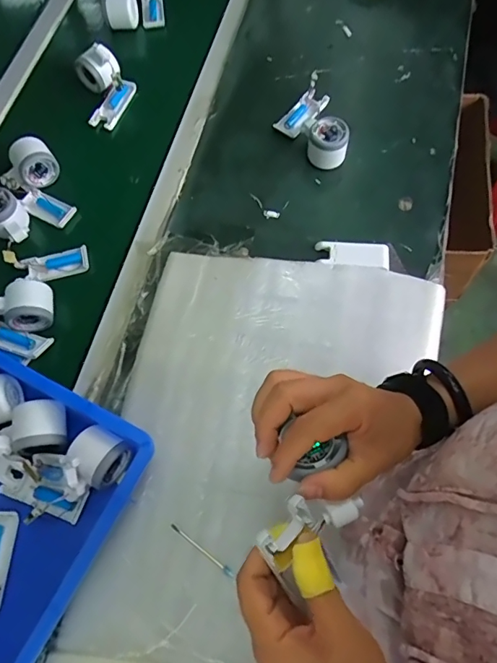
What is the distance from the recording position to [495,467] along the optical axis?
10.50 inches

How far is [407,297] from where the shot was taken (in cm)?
62.2

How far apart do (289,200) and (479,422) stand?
482 mm

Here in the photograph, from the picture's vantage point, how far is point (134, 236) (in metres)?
0.671

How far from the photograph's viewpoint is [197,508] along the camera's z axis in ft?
1.770

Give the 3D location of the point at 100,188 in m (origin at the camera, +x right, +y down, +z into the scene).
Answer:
(-0.231, -0.224, 0.717)

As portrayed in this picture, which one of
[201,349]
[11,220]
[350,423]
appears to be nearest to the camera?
[350,423]

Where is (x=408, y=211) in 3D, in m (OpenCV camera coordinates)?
(0.234, -0.176, 0.672)

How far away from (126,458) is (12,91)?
2.206 ft

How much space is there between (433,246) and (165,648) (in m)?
0.600

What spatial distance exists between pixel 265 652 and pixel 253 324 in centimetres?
39.7

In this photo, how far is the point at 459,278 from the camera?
0.940 metres

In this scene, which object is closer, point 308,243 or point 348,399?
point 348,399

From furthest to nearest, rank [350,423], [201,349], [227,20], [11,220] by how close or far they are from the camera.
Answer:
1. [227,20]
2. [11,220]
3. [201,349]
4. [350,423]

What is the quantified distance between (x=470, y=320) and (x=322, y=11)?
853mm

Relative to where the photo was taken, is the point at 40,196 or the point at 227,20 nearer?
the point at 40,196

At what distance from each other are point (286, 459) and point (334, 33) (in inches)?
32.06

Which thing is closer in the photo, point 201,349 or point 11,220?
point 201,349

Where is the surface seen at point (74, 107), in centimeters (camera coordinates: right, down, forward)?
(-29.7, -38.1, 78.1)

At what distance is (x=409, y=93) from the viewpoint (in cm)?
77.0

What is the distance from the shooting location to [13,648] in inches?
19.09

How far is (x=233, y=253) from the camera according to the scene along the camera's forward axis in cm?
65.3

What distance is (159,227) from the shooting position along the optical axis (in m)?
0.678
